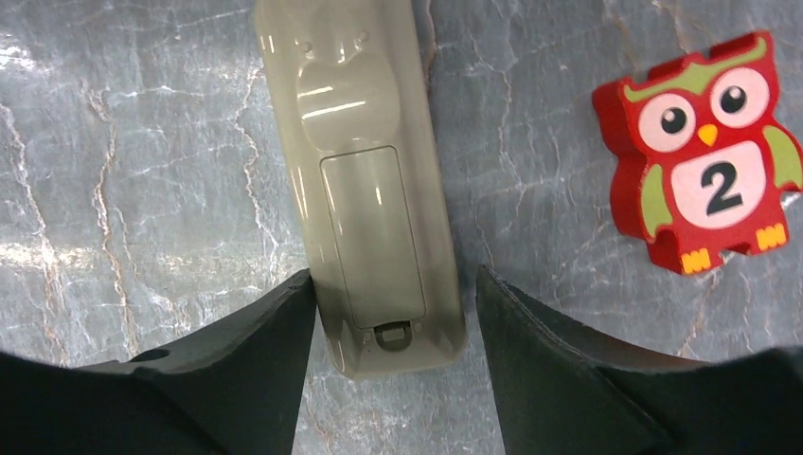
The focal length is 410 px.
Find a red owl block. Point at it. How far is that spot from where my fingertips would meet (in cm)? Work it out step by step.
Where the fingertips would meet: at (395, 276), depth ≈ 14.9 cm
Red owl block: at (695, 136), depth ≈ 12.8 cm
Forward = object depth - fingertip depth = 12.8 - 14.9 = -2.1 cm
Right of the fingertips ≈ 9.5 cm
Down from the fingertips ≈ -4.6 cm
Total distance = √(forward² + right² + down²) = √((-2.1)² + 9.5² + (-4.6)²) = 10.8 cm
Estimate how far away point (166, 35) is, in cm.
14.0
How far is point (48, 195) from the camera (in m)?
0.149
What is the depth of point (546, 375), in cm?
7.8
